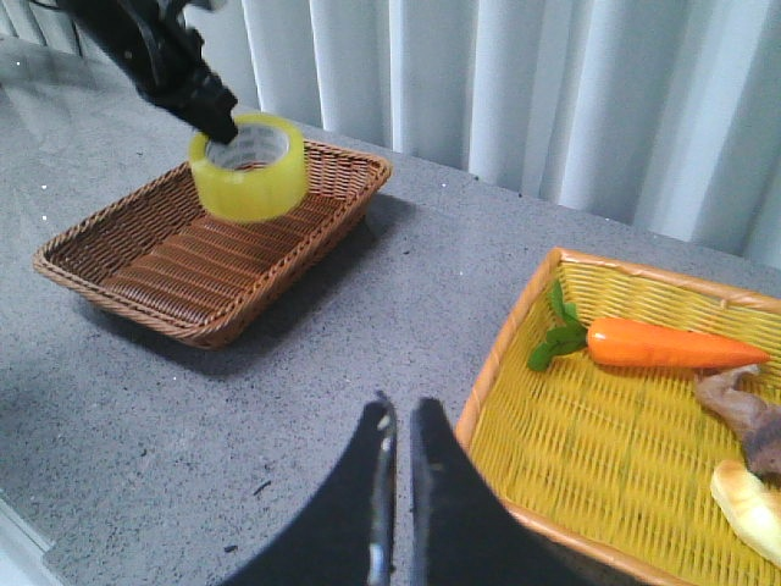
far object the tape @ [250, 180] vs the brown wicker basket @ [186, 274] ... brown wicker basket
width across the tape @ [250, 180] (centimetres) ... 10.7
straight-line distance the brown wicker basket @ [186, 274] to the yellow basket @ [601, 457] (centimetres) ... 45.0
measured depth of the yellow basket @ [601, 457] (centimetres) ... 45.7
